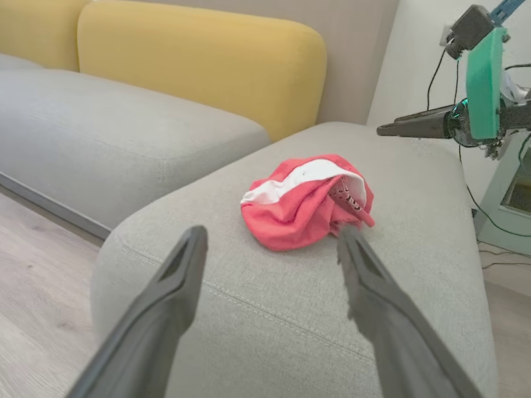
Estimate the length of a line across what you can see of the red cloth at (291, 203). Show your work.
Physical size ≈ 17.0 cm
Opposite edges: (244, 218), (365, 182)
Apparent size = √((365 − 244)² + (218 − 182)²) = 126 px
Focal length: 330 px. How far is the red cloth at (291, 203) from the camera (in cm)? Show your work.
Distance from the camera = focal length × physical size / apparent size = 330 × 17.0 / 126 = 44.5 cm
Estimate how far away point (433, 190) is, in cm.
72.5
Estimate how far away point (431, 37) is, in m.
1.337
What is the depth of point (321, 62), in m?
1.211
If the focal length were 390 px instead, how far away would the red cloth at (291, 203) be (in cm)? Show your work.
Distance from the camera = focal length × physical size / apparent size = 390 × 17.0 / 126 = 52.6 cm
